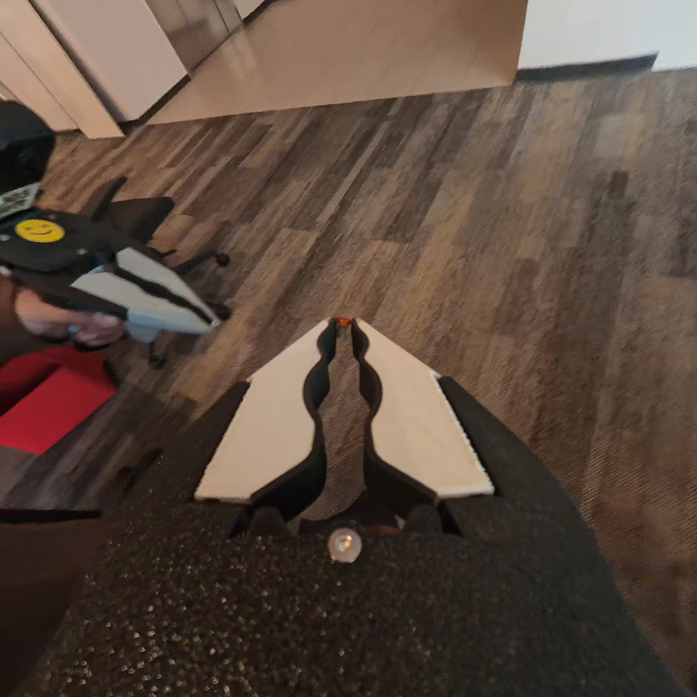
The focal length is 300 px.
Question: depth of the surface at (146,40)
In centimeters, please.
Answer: 313.0 cm.

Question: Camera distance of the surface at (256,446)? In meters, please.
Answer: 0.073 m.

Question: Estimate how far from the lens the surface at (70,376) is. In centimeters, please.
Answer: 124.7 cm.

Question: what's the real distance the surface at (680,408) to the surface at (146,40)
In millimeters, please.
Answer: 5015 mm.

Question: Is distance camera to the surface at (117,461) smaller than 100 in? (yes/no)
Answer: Yes.

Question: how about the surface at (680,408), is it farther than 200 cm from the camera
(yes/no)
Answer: No.

